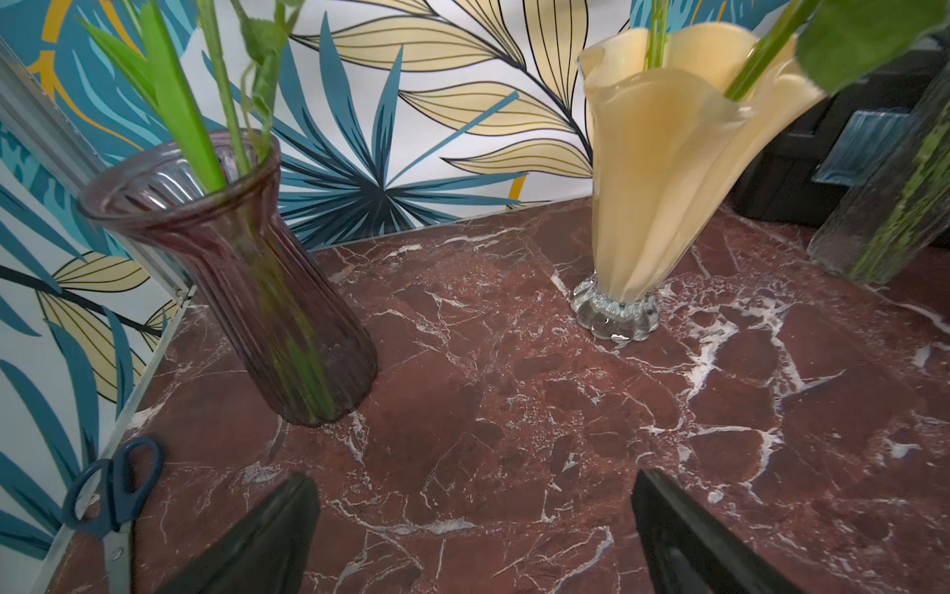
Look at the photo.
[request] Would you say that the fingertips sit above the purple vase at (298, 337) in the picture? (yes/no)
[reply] no
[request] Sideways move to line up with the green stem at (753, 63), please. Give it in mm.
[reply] right 146 millimetres
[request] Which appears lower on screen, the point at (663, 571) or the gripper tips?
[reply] the point at (663, 571)
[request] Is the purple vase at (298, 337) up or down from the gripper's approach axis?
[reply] down
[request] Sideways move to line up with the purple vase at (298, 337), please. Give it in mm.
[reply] left 130 millimetres
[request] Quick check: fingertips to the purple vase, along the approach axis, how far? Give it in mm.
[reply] approx. 145 millimetres
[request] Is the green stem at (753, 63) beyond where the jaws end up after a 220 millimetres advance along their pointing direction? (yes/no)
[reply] no
